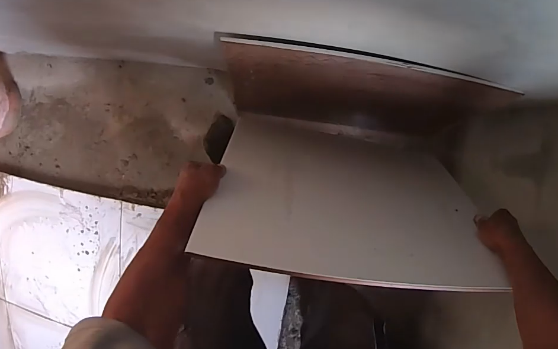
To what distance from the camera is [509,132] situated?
27.88 inches

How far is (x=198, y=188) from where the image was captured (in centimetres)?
49.5

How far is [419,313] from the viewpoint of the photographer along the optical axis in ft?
3.642

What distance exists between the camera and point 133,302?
1.165 ft

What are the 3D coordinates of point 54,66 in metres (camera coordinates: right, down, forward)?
(-0.710, -0.325, 0.953)

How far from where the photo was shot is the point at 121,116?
975mm

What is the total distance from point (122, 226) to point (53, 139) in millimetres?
356

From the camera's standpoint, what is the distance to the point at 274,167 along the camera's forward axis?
24.88 inches

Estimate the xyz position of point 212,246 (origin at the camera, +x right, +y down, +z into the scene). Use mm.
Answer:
(-79, 86, 424)

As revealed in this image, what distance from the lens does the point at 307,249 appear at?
17.94 inches

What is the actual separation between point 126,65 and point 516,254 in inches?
40.72

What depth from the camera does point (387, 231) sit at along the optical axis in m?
0.523

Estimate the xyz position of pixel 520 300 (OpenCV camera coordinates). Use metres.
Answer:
(0.319, 0.176, 0.388)

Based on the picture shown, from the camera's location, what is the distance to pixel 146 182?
1015 mm
